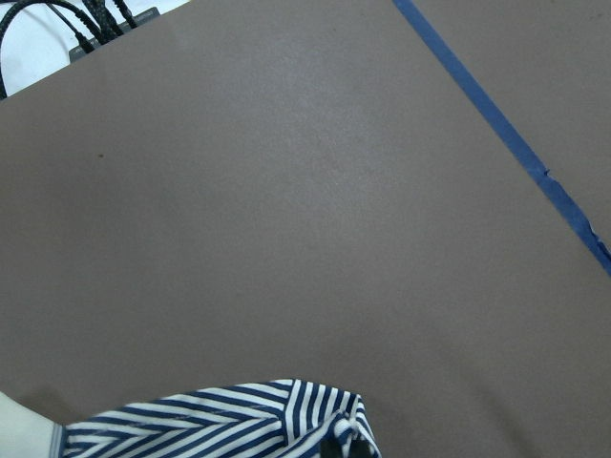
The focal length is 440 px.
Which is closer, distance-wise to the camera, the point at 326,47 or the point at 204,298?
the point at 204,298

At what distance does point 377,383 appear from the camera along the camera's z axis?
0.722ft

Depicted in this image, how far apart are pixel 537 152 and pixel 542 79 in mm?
48

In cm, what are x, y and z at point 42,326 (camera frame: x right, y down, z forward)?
(-14.8, 5.6, 24.6)

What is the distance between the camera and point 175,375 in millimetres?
231

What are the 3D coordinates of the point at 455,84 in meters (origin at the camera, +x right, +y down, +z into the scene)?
(0.090, -0.086, 0.265)

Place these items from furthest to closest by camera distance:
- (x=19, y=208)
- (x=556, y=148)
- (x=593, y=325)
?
(x=19, y=208), (x=556, y=148), (x=593, y=325)

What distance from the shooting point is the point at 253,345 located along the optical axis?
231 mm

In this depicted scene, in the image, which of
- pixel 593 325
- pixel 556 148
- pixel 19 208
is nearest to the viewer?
pixel 593 325

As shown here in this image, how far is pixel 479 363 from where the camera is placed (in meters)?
0.218

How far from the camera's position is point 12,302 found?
0.252 meters

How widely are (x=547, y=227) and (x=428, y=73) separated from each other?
11.4 cm

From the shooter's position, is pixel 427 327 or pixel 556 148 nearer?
pixel 427 327

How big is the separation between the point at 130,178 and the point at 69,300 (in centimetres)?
7.8

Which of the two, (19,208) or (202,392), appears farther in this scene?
(19,208)

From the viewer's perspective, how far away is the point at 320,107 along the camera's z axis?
10.64 inches

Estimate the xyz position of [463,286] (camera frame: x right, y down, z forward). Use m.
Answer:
(0.081, 0.031, 0.229)

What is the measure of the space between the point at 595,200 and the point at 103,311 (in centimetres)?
27.4

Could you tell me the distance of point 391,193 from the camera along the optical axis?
0.817ft

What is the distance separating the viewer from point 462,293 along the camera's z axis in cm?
22.8

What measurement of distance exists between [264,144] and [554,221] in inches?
6.57

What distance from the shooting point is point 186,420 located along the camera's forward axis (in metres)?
0.219

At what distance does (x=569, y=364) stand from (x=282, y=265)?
15.1 centimetres
